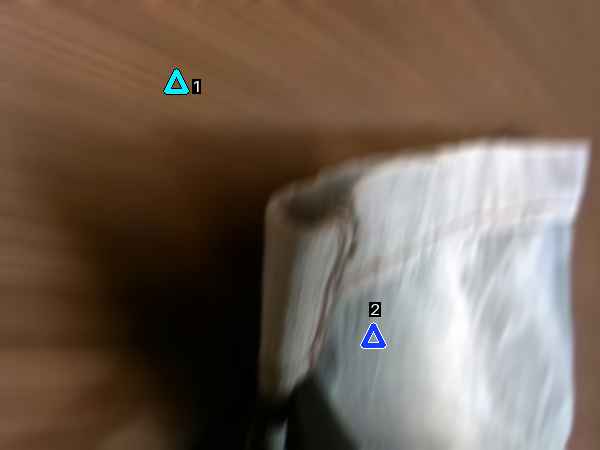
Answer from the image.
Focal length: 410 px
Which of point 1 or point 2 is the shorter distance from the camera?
Point 1.
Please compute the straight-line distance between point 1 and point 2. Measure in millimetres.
97 mm.
